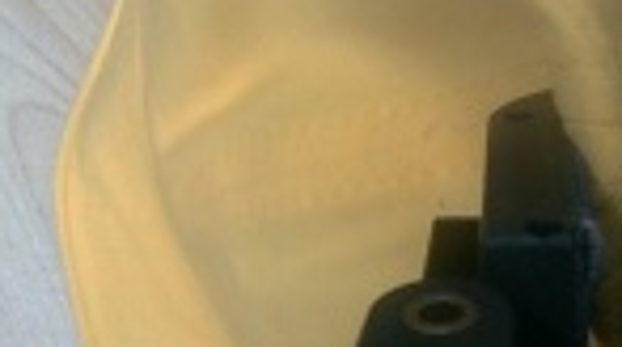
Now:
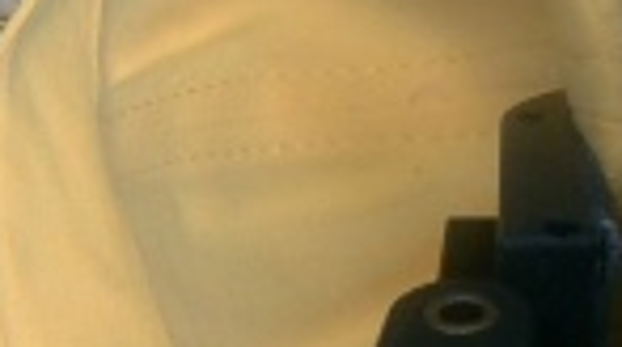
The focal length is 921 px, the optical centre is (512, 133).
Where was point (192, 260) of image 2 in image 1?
moved
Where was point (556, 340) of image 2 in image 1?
on the gripper
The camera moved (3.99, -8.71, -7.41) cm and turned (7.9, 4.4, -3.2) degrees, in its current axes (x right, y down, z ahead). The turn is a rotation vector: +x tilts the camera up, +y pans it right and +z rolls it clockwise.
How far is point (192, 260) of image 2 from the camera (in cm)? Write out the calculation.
Same point in image 1: it moved, so can't triangulate
Estimated depth ≈ 14.9 cm
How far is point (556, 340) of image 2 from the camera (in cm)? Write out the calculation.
Same point in image 1: it moves with the camera, so can't triangulate
Estimated depth ≈ 8.1 cm
